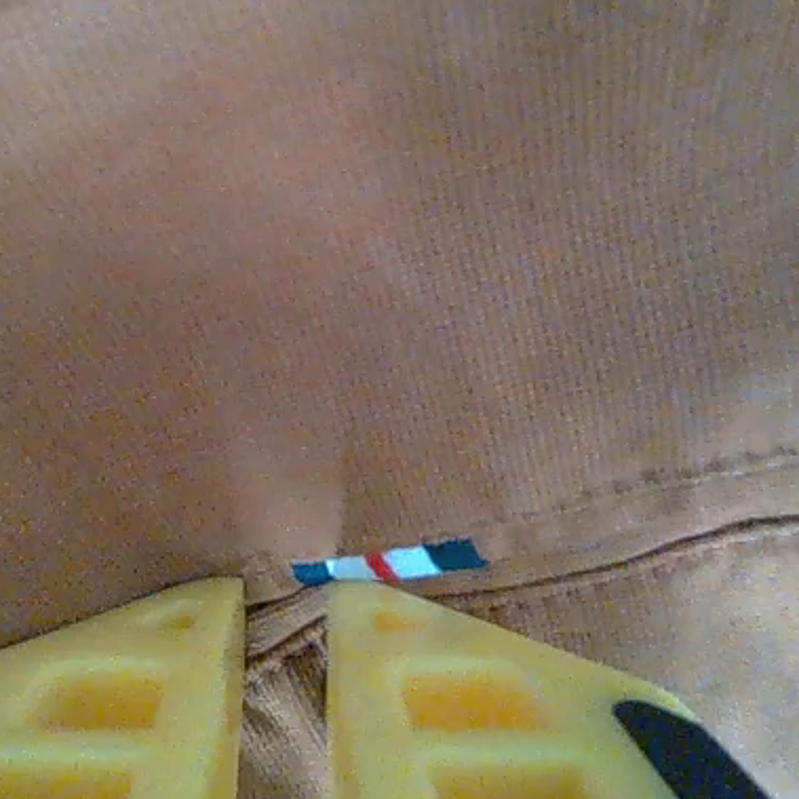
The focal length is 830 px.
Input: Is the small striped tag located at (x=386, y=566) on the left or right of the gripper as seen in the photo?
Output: Right!
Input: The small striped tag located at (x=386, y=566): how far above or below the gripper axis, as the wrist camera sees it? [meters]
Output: 0.01 m up.
